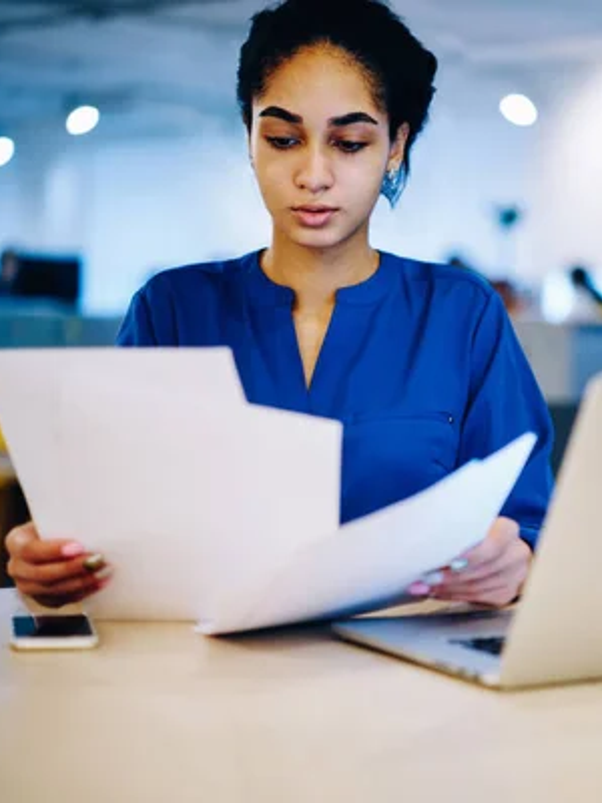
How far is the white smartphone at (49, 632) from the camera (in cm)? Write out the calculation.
Edge pixels: (11, 632), (96, 632)
Actual size across the line of sight ~ 7.4 cm
Size in the image = 96 - 11 = 85 px
Focal length ~ 1430 px
Distance from the camera = focal length * actual size / size in the image = 1430 * 7.4 / 85 = 124.5 cm
